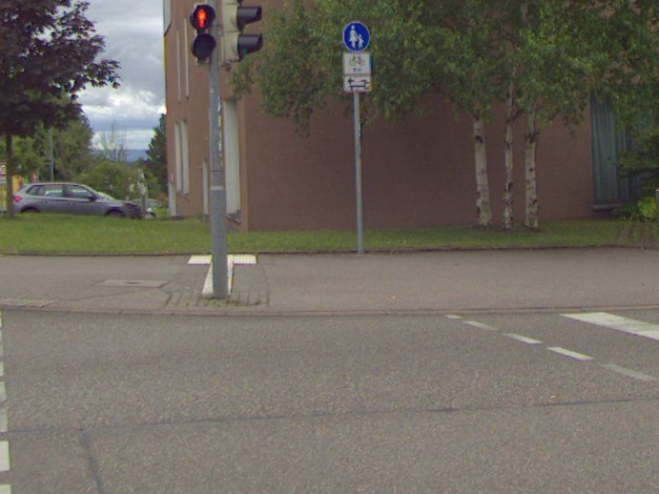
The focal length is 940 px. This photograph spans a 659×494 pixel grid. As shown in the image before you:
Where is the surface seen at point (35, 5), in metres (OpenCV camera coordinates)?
(-6.42, -5.04, 19.72)

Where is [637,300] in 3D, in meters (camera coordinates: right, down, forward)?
(3.02, 0.49, 9.58)

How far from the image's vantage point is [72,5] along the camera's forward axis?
22.7 m

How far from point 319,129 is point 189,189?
11283 mm

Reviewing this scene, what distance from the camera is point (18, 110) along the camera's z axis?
1999cm

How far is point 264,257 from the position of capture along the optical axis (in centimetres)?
1239

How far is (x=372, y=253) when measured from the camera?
1295 centimetres

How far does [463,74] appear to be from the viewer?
46.6 feet

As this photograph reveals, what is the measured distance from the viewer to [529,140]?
20.3 metres

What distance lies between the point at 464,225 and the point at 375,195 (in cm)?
353

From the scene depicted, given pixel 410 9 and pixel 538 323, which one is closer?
pixel 538 323

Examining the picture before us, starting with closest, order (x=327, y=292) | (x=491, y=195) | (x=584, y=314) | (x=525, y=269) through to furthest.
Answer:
(x=584, y=314) → (x=327, y=292) → (x=525, y=269) → (x=491, y=195)

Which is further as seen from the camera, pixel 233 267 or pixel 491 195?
pixel 491 195

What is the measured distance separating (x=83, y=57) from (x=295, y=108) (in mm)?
6543

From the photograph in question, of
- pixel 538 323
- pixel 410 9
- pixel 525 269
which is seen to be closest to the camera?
pixel 538 323

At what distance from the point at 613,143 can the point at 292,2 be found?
8043mm

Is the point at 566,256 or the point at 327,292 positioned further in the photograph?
the point at 566,256

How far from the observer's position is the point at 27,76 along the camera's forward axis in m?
20.4

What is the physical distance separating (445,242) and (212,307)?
5.84 m

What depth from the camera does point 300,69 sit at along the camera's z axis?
16.2 m

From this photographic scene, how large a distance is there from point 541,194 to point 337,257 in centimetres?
922

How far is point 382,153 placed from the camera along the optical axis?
64.0 ft

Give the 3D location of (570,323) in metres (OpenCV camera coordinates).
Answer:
(2.02, 0.60, 8.17)
